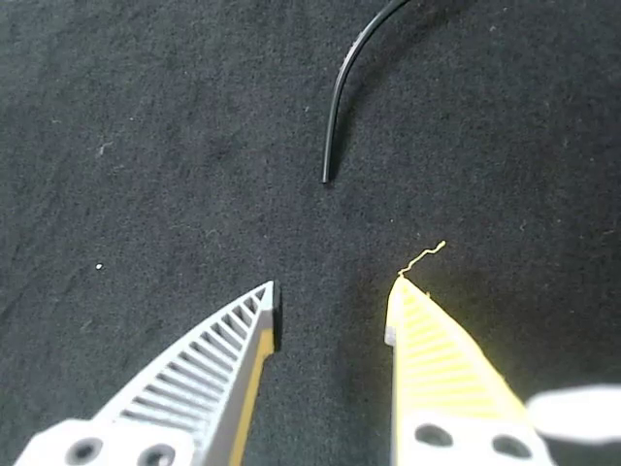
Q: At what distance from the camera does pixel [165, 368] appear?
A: 9.5 centimeters
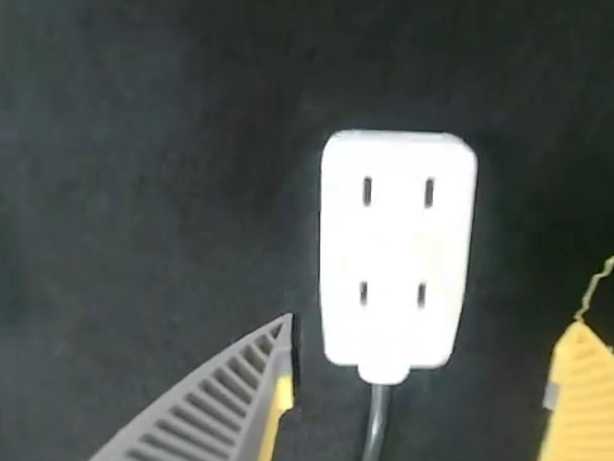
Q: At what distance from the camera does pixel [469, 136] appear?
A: 12.9 centimeters
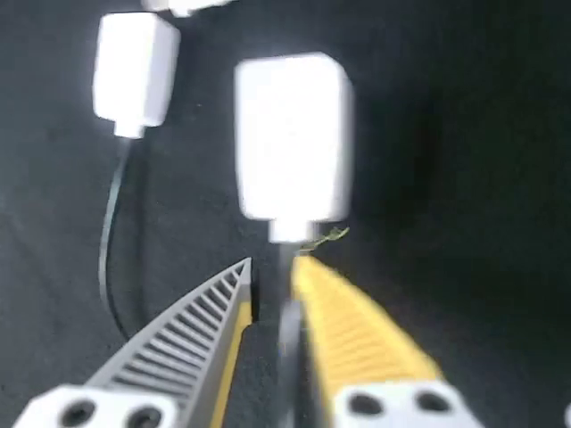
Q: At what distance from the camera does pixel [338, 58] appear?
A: 17.0 centimeters
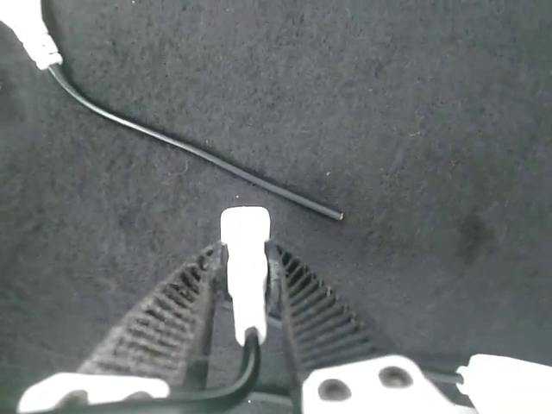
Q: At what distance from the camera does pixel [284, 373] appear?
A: 17.6 centimeters
